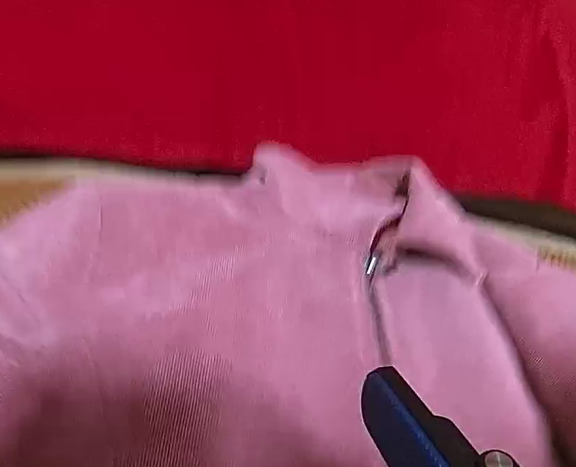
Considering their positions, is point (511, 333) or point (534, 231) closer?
point (511, 333)

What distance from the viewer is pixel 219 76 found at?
0.478 metres

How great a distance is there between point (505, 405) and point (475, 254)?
0.126 meters

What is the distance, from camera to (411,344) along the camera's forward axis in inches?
9.83

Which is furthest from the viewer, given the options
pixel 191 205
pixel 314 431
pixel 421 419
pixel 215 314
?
pixel 191 205

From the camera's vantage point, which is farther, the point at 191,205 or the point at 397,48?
the point at 397,48

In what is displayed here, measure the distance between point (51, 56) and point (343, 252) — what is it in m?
0.412

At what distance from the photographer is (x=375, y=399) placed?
0.377 feet

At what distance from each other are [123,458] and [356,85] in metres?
0.464

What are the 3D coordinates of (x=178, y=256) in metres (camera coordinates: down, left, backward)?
(0.015, 0.070, -0.274)

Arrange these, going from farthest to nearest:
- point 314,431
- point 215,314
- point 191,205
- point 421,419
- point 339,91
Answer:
point 339,91 → point 191,205 → point 215,314 → point 314,431 → point 421,419

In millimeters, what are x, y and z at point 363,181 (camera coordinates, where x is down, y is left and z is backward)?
(-49, -73, -411)

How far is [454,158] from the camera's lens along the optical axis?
0.525m

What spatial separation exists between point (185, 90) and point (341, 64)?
0.190 meters

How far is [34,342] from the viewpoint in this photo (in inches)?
7.20

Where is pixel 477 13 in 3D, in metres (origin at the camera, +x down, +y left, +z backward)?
(-0.300, -0.286, -0.514)

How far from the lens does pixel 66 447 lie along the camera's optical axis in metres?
0.157

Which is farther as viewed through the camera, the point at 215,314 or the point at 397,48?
the point at 397,48

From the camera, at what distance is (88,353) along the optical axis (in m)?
0.197

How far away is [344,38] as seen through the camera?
49.5cm

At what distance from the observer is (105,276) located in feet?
0.788

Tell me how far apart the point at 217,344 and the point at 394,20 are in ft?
1.527

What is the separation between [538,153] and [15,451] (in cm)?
65.2
